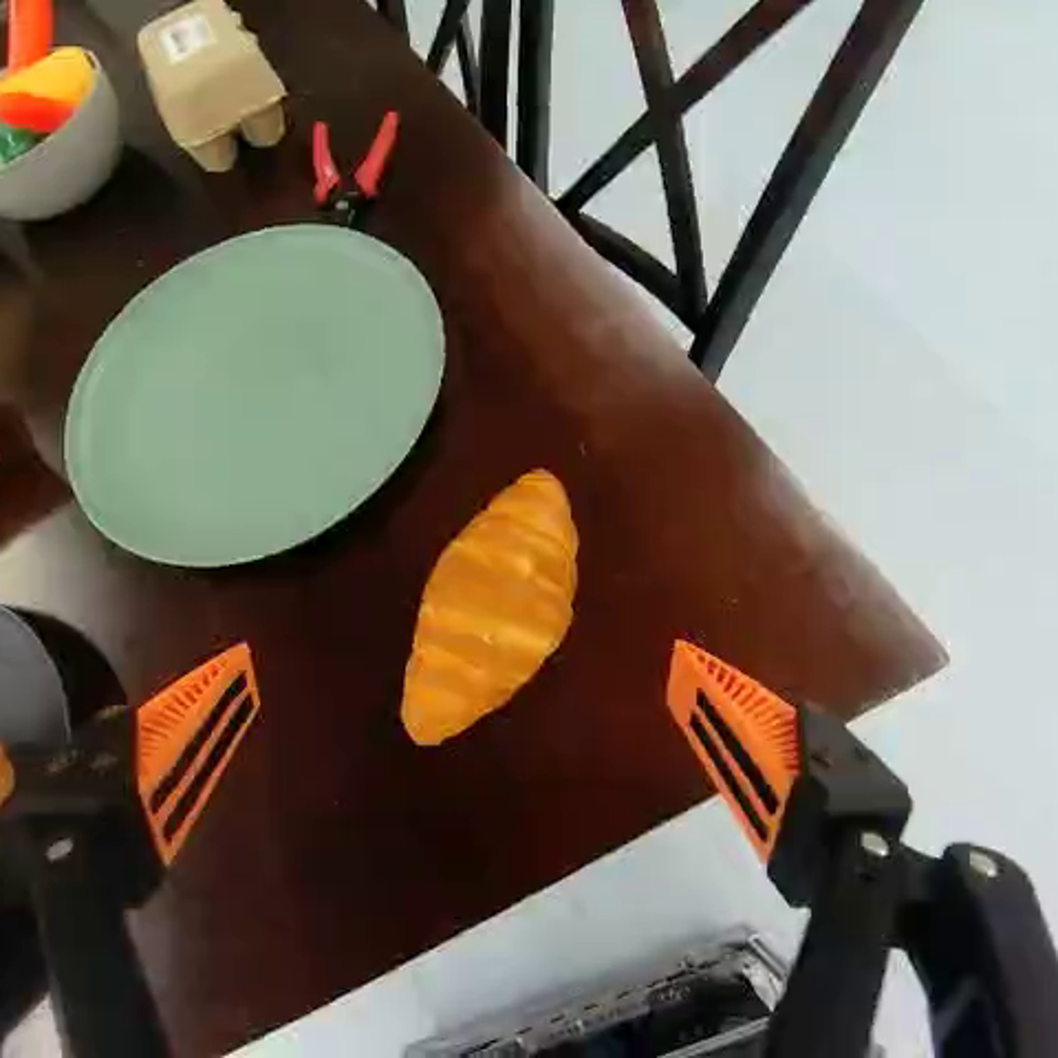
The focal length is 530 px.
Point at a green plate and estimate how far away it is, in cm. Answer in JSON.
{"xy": [256, 391], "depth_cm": 34.3}
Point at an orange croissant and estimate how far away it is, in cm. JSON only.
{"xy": [497, 600], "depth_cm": 22.8}
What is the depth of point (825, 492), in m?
1.00
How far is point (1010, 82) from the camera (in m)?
1.29
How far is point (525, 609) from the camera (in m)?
0.23
